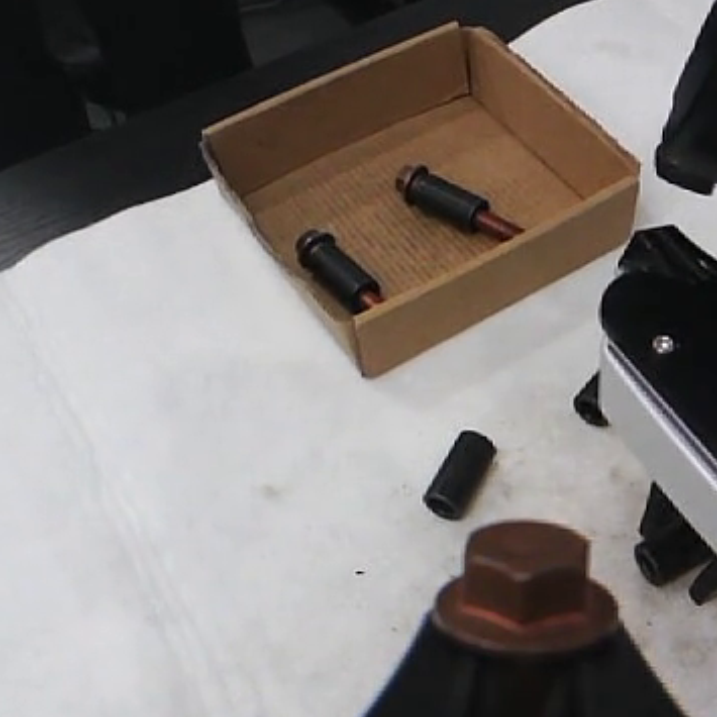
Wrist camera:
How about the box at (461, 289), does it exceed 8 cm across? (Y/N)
Y.
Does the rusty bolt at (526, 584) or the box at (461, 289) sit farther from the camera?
The box.
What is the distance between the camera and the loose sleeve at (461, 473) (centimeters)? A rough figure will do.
40 cm.
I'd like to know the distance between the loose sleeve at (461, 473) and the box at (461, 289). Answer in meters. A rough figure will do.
0.09 m.
